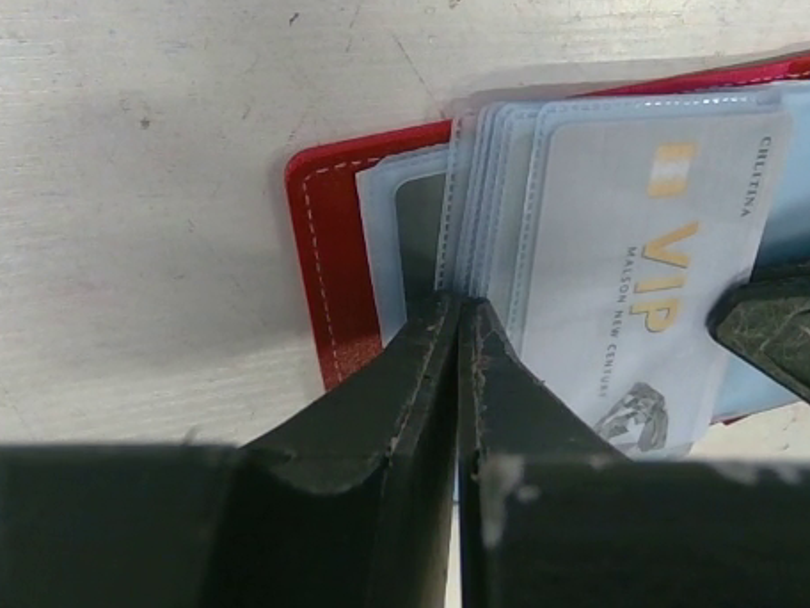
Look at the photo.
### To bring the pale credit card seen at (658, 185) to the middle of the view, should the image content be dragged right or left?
Left

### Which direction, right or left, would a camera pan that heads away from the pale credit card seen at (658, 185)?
Left

